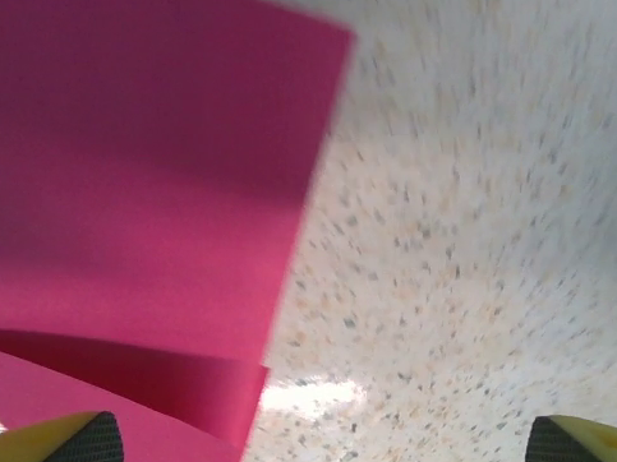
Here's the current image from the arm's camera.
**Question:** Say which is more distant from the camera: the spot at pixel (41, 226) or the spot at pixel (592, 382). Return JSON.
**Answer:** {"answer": "spot at pixel (592, 382)"}

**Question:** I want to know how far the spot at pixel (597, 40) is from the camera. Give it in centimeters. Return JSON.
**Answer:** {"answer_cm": 18.0}

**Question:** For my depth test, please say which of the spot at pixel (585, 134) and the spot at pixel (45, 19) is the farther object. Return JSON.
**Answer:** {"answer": "spot at pixel (585, 134)"}

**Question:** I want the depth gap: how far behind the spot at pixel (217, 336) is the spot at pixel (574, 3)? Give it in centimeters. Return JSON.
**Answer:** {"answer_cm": 3.1}

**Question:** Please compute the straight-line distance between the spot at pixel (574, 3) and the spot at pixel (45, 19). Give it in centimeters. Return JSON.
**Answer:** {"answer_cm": 16.5}

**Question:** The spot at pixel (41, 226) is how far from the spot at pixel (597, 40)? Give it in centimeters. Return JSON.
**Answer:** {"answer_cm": 19.3}

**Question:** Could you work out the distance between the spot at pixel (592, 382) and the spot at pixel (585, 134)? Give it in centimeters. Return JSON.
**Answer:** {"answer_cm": 11.4}

